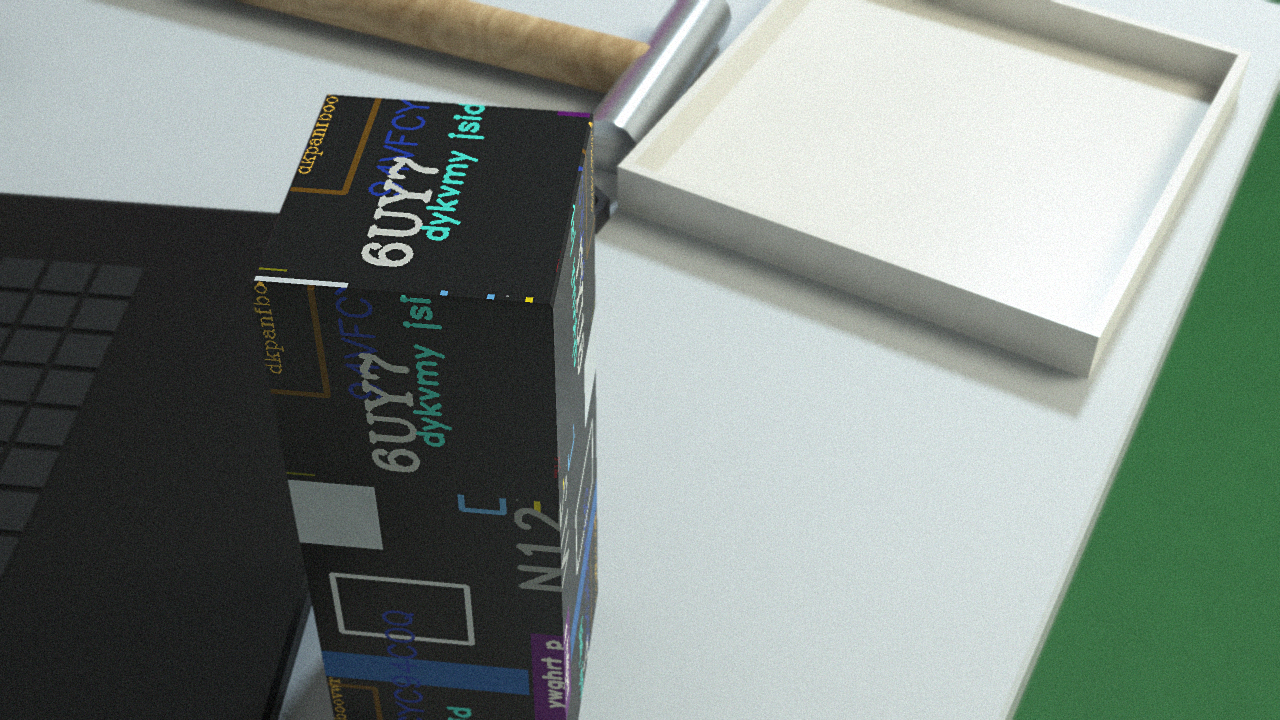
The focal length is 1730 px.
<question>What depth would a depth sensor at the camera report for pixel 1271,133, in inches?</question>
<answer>85.9 inches.</answer>
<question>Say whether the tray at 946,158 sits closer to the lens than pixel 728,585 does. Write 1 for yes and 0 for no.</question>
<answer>0</answer>
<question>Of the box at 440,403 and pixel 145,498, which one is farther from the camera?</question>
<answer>Pixel 145,498.</answer>
